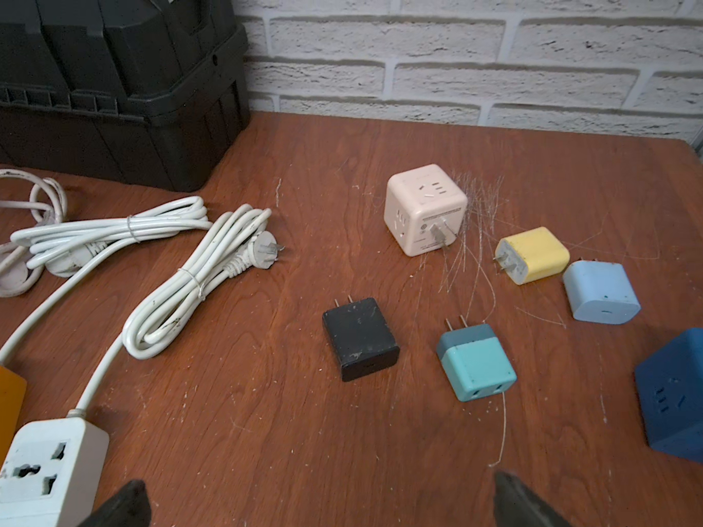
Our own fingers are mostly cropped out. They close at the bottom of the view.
The forward distance from the fingertips along the tool axis to the black plug at (361, 339) is 16.3 centimetres.
Measured against the claw, the black plug at (361, 339) lies right.
From where the picture was taken, the teal plug at (477, 361) is about 25.6 centimetres away.
